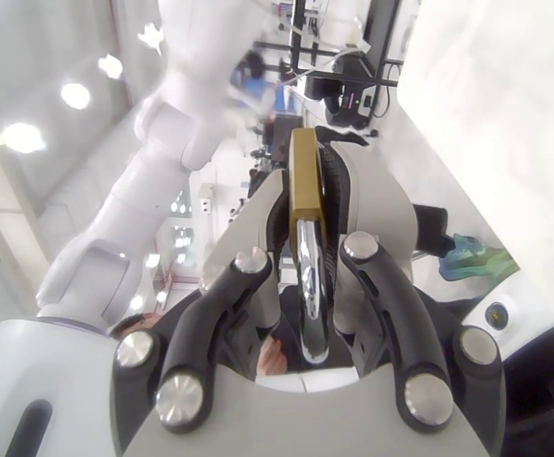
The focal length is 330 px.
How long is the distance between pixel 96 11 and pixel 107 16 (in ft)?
0.76

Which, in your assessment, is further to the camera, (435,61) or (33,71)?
(33,71)

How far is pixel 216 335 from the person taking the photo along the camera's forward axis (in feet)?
0.25

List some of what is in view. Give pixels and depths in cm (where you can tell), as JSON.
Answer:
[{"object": "brass padlock", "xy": [304, 172], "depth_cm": 10.7}, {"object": "silver shackle", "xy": [312, 295]}]

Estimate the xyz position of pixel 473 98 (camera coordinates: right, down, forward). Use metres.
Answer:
(0.206, -0.135, 0.311)

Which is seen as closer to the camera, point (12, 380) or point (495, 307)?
point (12, 380)

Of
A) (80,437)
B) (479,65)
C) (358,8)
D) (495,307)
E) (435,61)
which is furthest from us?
(358,8)

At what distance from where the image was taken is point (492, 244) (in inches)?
41.86

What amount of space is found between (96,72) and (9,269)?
2.92 metres

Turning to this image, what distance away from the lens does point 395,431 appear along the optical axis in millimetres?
59

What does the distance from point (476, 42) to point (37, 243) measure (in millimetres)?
5010

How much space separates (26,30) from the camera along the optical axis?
370.5 centimetres

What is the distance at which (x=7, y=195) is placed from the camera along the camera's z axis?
3.83 m

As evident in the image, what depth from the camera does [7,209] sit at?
392.9 cm

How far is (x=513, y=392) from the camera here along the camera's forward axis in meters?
0.62

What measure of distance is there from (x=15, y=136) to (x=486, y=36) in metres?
5.01

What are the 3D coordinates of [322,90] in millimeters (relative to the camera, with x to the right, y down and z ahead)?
(367, -1164, 2647)

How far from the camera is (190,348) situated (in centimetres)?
7.3
